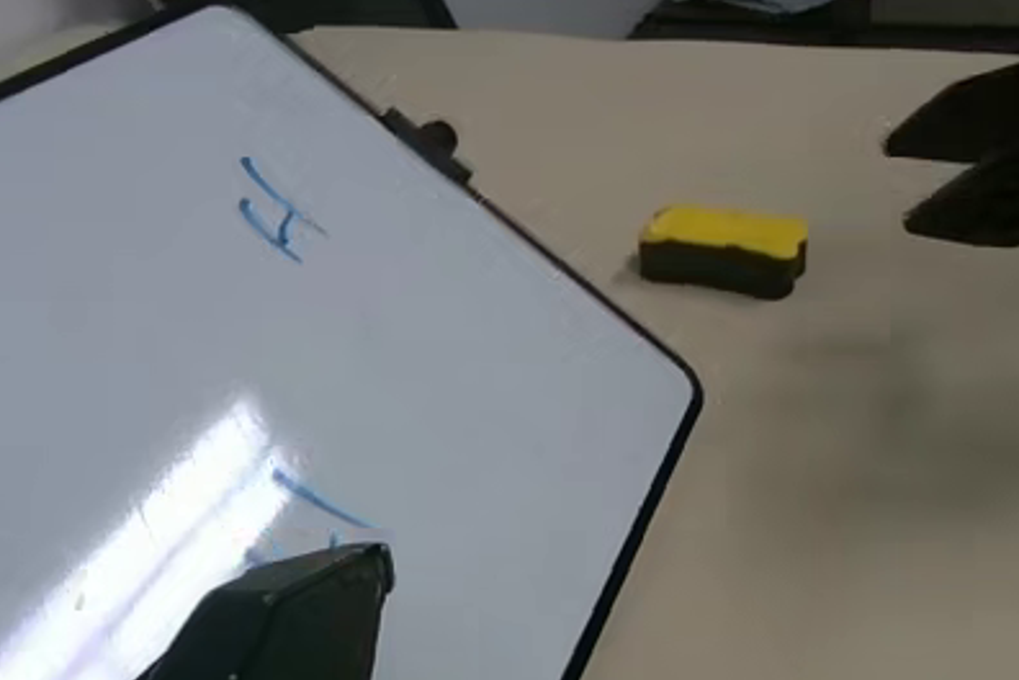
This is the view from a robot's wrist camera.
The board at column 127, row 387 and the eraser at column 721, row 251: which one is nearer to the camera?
the board
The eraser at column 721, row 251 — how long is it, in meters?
approx. 0.071 m
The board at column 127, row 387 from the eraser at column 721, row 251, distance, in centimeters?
approx. 26.3 cm
